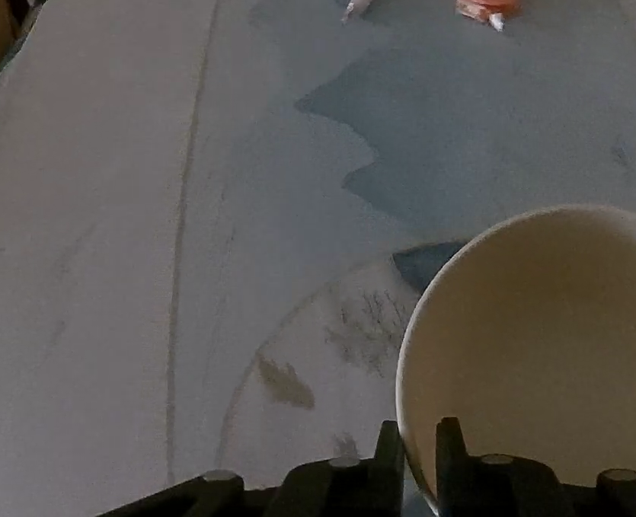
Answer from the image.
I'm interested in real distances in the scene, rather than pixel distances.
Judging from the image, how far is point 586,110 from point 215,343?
~9.9 inches

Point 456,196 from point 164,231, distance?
~6.4 inches

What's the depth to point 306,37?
~14.4 inches

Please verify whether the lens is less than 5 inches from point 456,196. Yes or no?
No

